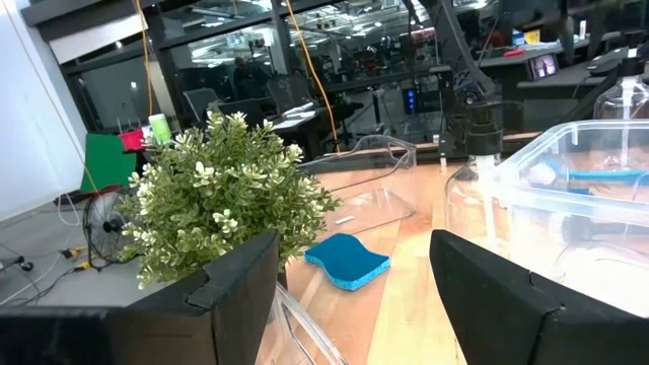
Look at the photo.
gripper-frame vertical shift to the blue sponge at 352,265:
Down: 7 in.
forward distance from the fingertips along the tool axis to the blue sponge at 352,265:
10 in.
